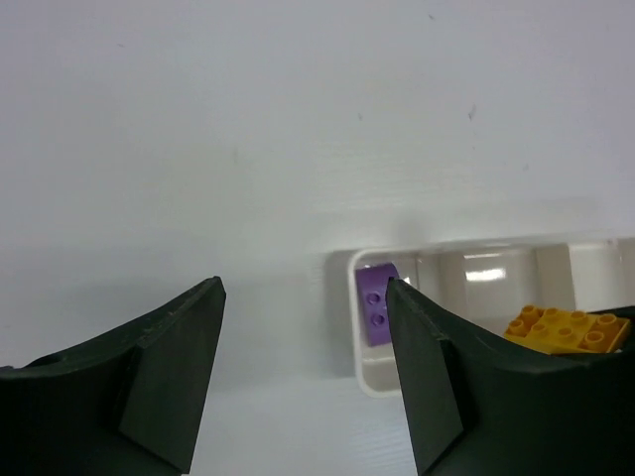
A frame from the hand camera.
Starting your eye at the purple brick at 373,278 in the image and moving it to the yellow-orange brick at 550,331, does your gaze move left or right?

Right

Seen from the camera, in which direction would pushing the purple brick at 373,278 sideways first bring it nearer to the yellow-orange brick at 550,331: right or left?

Right

